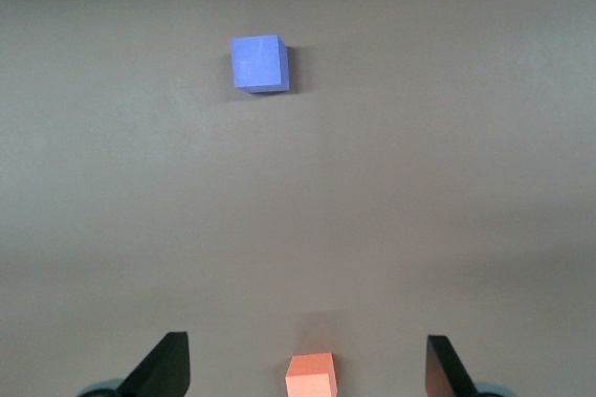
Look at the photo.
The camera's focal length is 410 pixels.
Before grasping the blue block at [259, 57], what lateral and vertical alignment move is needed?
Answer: It needs 0.083 meters to the left and 0.191 meters up.
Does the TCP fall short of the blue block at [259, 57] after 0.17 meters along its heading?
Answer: yes
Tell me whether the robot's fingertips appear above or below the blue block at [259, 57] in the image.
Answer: The robot's fingertips appear below the blue block at [259, 57] in the image.
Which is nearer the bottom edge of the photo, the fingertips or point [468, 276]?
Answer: The fingertips are nearer the bottom of the photo than point [468, 276].
